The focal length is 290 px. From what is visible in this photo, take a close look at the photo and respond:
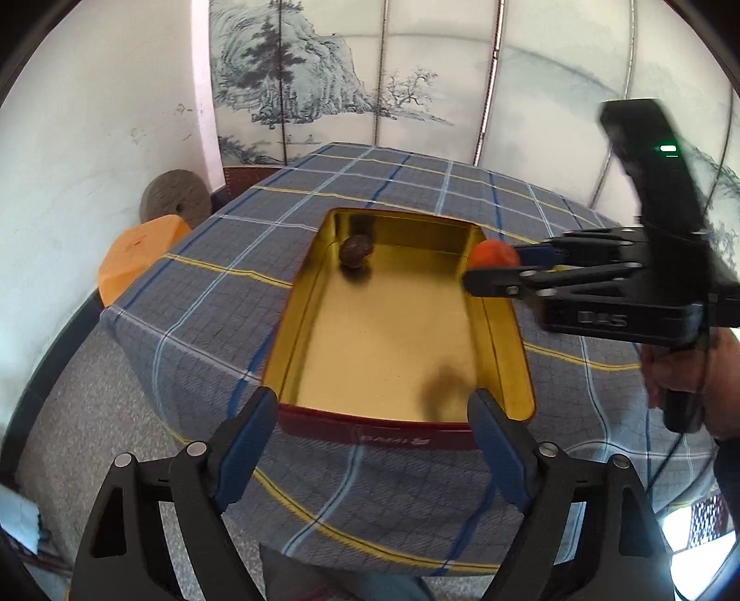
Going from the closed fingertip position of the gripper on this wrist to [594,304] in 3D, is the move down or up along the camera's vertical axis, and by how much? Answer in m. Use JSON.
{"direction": "up", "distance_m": 0.038}

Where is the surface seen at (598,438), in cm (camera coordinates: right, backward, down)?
(18.5, -15.9, 10.3)

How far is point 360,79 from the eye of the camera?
923 mm

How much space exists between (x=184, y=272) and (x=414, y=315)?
0.918ft

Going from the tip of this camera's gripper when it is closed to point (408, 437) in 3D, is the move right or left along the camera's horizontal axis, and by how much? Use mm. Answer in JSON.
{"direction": "right", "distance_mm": 23}

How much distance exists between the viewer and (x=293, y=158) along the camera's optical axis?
1.301 meters

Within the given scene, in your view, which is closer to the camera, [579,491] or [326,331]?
[579,491]

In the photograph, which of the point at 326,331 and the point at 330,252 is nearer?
the point at 326,331

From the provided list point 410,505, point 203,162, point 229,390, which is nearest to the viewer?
point 410,505

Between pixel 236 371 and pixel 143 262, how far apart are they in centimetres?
62.4

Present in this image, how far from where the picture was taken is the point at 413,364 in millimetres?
232

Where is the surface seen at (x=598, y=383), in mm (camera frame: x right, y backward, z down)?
(235, -218, 74)

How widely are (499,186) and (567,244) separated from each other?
47.7 centimetres

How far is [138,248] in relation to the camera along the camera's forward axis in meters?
0.608

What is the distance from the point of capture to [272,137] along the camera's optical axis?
1232 millimetres

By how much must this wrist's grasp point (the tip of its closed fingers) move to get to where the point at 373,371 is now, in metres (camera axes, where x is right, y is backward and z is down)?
(0.003, -0.095, 0.013)

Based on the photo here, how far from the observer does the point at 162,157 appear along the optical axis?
1.065 metres

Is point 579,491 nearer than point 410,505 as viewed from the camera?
Yes

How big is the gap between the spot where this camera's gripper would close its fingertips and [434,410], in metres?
0.097

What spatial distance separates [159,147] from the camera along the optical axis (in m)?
1.012

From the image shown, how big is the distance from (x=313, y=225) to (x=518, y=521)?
1.302 ft

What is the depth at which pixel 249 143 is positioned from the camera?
4.196 feet

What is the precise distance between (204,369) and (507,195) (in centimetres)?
60.0

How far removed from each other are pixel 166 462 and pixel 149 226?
37.77 inches

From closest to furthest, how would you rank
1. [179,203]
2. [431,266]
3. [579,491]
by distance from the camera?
[579,491], [431,266], [179,203]

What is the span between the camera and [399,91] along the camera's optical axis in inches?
35.27

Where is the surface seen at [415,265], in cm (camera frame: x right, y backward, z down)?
(5.1, -31.9, -5.4)
